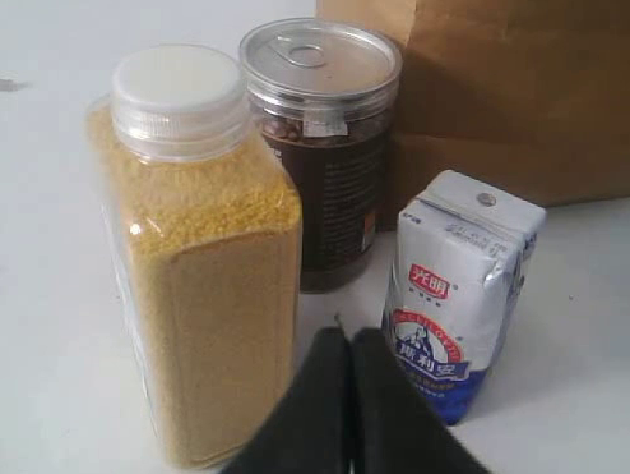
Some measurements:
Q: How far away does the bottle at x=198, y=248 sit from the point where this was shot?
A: The camera is 176 mm from the bottle at x=198, y=248.
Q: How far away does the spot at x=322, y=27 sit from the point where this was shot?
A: The camera is 300 mm from the spot at x=322, y=27.
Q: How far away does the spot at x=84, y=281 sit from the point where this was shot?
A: The camera is 329 mm from the spot at x=84, y=281.
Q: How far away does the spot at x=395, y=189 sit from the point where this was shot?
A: The camera is 356 mm from the spot at x=395, y=189.
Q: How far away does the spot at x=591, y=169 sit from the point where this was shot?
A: The camera is 377 mm from the spot at x=591, y=169.
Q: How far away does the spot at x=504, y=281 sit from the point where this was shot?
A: The camera is 219 mm from the spot at x=504, y=281.
